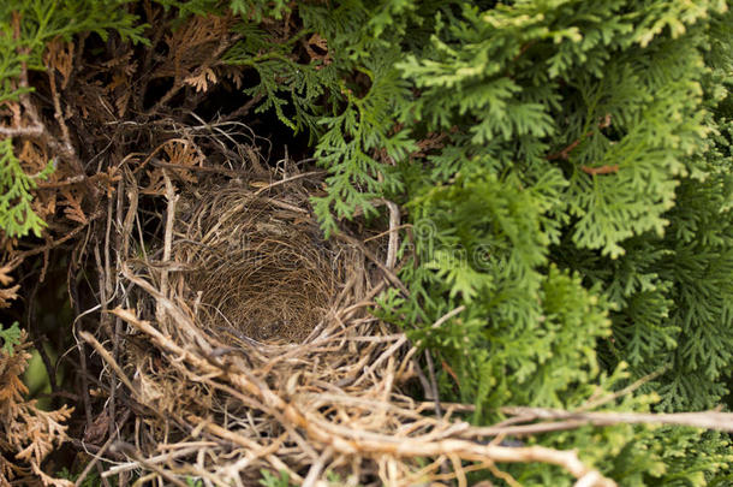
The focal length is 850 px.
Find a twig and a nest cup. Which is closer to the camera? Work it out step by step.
Twig: pixel (108, 360), depth ≈ 28.6 cm
Nest cup: pixel (256, 265), depth ≈ 36.0 cm
Compare the depths: 28.6 < 36.0
Answer: twig
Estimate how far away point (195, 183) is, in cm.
33.4
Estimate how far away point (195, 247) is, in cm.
33.2
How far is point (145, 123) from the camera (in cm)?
31.3
